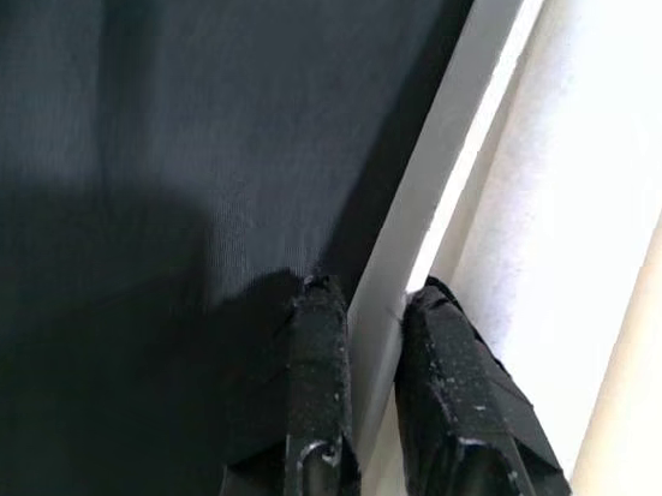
Q: The point at 107,49 — depth?
A) 11 cm
B) 17 cm
A: A) 11 cm
Q: Camera distance of the point at 239,75?
A) 5 cm
B) 3 cm
C) 11 cm
A: C) 11 cm
Q: Tell me the distance from the viewpoint to the point at 320,287.
A) 6 cm
B) 9 cm
C) 2 cm
D) 4 cm
A: B) 9 cm
Q: How far do you reckon the point at 305,299 is from the point at 239,75?
A) 6 cm
B) 3 cm
C) 2 cm
D) 4 cm
A: A) 6 cm
Q: I'd like the distance from the camera to the point at 305,299.
A) 14 cm
B) 8 cm
A: B) 8 cm
Q: Which is the far one, the point at 163,162 or the point at 452,393?
A) the point at 452,393
B) the point at 163,162
A: B) the point at 163,162
